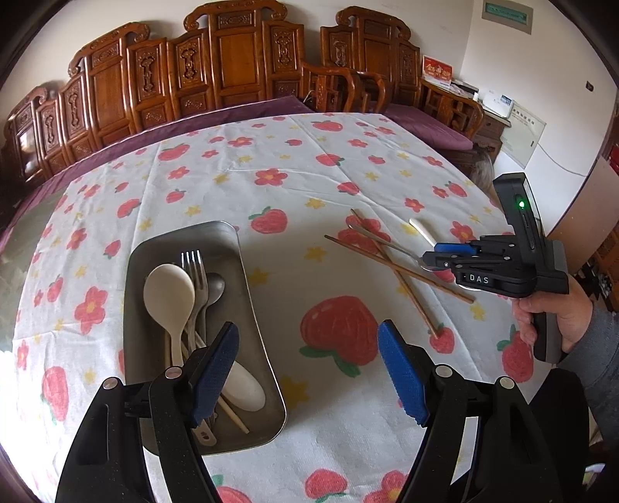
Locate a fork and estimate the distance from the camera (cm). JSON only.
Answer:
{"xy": [195, 271], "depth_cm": 21.6}

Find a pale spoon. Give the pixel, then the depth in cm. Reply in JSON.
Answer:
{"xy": [170, 293], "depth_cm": 20.0}

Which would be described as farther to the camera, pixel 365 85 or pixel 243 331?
pixel 365 85

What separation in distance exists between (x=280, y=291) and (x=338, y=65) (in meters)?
1.37

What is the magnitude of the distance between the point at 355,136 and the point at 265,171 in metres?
0.26

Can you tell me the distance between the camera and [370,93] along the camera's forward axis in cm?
78.3

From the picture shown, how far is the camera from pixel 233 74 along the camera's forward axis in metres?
0.87

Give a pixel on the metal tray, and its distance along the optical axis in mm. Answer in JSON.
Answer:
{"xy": [248, 310], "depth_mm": 234}

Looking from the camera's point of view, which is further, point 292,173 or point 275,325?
point 292,173

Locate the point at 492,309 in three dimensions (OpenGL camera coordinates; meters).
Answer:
(0.246, -0.062, -0.246)

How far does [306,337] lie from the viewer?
0.724ft

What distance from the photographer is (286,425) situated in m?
0.17

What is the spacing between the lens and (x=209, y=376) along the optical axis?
0.08 m

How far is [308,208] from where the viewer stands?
1.085 ft

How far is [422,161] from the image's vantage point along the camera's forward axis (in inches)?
18.27

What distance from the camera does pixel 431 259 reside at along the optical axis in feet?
0.87

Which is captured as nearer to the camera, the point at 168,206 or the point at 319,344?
the point at 319,344

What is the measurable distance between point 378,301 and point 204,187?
1.036 feet

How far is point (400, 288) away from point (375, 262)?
44mm

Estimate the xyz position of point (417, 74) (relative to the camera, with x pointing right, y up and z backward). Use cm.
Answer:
(72.4, 126.0, -108.7)
